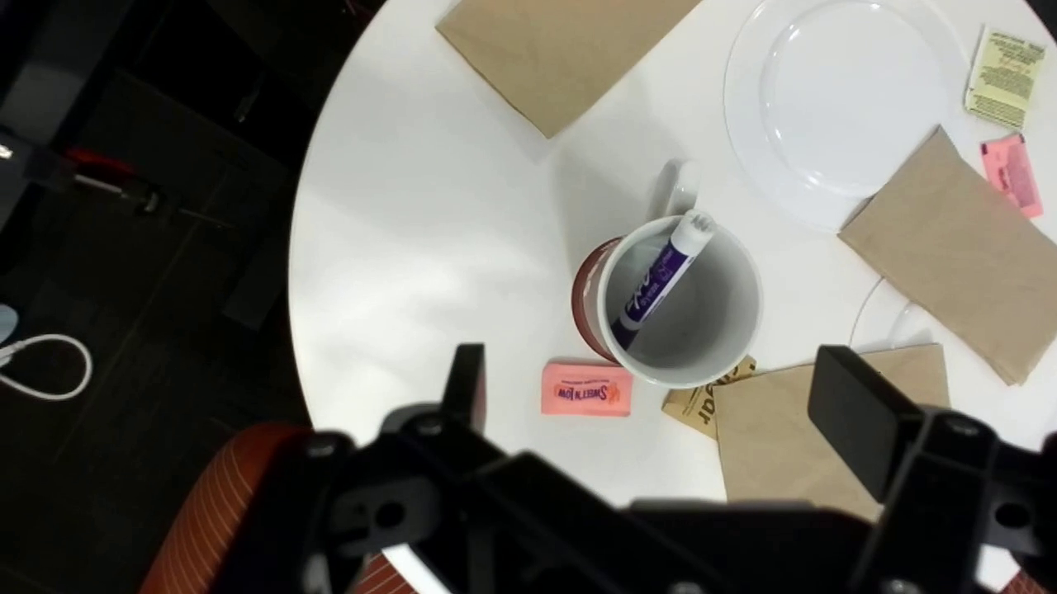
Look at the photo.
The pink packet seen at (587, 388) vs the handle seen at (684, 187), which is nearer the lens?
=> Of the two, the pink packet seen at (587, 388) and the handle seen at (684, 187), the one nearest the camera is the handle.
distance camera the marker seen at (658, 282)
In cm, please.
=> The distance between the lens and the marker seen at (658, 282) is 33.7 cm.
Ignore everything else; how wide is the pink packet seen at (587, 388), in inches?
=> The pink packet seen at (587, 388) measures 1.5 in across.
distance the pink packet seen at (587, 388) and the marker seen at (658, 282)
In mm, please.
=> The Euclidean distance from the pink packet seen at (587, 388) to the marker seen at (658, 282) measures 111 mm.
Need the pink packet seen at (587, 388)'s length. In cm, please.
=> In real life, the pink packet seen at (587, 388) is about 6.4 cm long.
